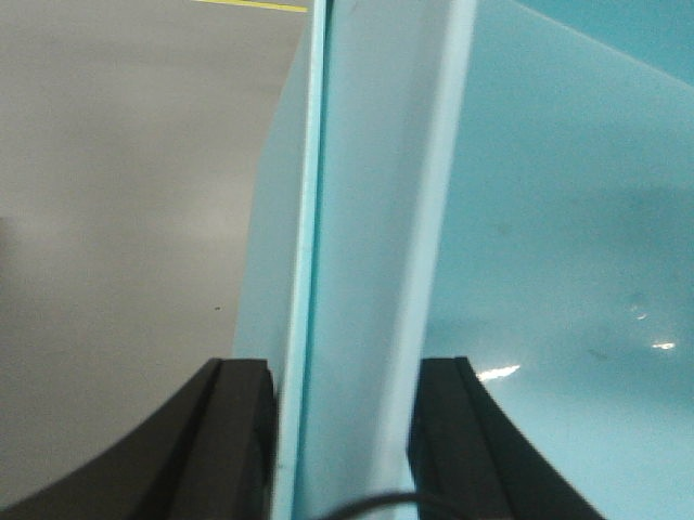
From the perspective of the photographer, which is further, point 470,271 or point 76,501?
point 470,271

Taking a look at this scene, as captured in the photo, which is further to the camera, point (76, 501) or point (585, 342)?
point (585, 342)

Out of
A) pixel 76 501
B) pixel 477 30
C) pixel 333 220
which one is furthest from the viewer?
pixel 477 30

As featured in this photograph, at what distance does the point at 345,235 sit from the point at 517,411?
0.417 feet

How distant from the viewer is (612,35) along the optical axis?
0.697 ft

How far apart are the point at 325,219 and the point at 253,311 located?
109mm

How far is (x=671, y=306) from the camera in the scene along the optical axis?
22.3cm

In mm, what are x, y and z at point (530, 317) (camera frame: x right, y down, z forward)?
(77, 32, 211)

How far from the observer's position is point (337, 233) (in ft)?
0.41

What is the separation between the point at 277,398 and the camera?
10.3 cm

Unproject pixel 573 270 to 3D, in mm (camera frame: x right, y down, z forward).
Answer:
(95, 14, 215)

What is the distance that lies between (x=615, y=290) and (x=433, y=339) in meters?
0.08

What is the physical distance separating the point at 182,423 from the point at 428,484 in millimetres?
38

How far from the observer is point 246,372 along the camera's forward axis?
9.9 centimetres

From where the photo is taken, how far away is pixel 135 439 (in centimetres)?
7.9

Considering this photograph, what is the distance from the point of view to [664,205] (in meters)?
0.22

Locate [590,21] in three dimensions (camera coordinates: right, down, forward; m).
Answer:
(0.098, -0.082, 0.207)

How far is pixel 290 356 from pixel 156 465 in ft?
0.14

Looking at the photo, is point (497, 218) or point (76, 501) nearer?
point (76, 501)

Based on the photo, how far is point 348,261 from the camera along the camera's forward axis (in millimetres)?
113

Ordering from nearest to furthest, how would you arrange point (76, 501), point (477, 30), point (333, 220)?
1. point (76, 501)
2. point (333, 220)
3. point (477, 30)

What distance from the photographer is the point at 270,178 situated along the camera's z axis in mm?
240

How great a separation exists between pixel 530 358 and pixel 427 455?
0.470 feet
